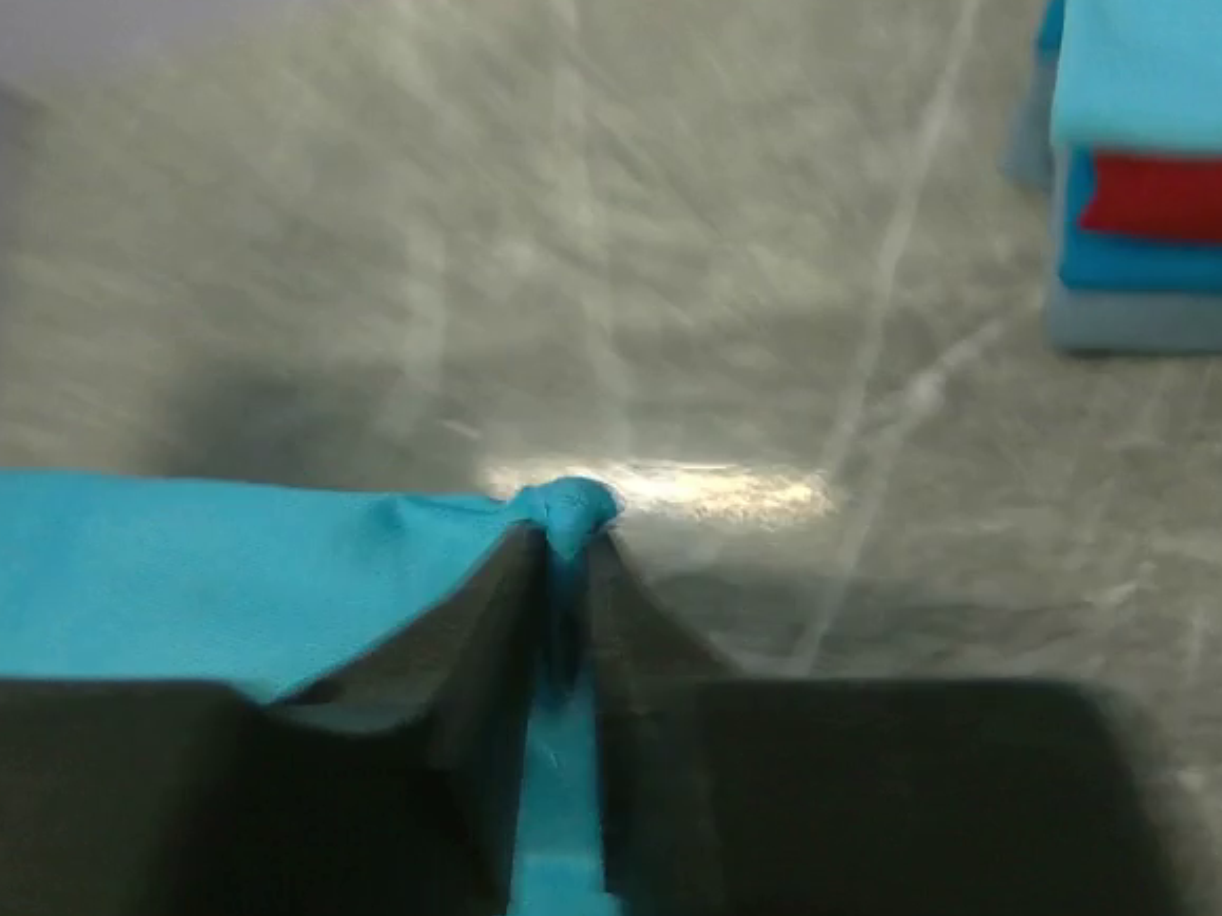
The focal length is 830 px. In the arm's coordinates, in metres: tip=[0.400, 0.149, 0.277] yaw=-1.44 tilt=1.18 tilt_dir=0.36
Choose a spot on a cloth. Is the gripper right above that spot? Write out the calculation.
Cloth: at (1096, 260)
Going straight down, the gripper lands at: (850, 604)
Offset right in the image ≈ 0.104 m
Offset up in the image ≈ 0.113 m
Image right, in the arm's axes = (cos(yaw), sin(yaw)) = (cos(-1.44), sin(-1.44)) = (0.130, -0.991)
Image up, in the arm's axes = (-sin(yaw), cos(yaw)) = (0.991, 0.130)
Move = offset right × image right + offset up × image up = 0.104 × (0.130, -0.991) + 0.113 × (0.991, 0.130) = (0.126, -0.088) m
New position = tip + move = (0.400, 0.149) + (0.126, -0.088) = (0.526, 0.061) m
Distance to move = √(0.126² + (-0.088)²) = 0.154 m
Lined up (within 0.02 m)? 0.154 ≥ 0.02, so no
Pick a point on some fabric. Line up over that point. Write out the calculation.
Fabric: at (1149, 197)
Going straight down, the gripper lands at: (850, 604)
Offset right in the image ≈ 0.118 m
Offset up in the image ≈ 0.120 m
Image right, in the arm's axes = (cos(yaw), sin(yaw)) = (cos(-1.44), sin(-1.44)) = (0.130, -0.991)
Image up, in the arm's axes = (-sin(yaw), cos(yaw)) = (0.991, 0.130)
Move = offset right × image right + offset up × image up = 0.118 × (0.130, -0.991) + 0.120 × (0.991, 0.130) = (0.134, -0.101) m
New position = tip + move = (0.400, 0.149) + (0.134, -0.101) = (0.534, 0.048) m
Distance to move = √(0.134² + (-0.101)²) = 0.168 m
Lined up already (within 0.02 m)? 0.168 ≥ 0.02, so no
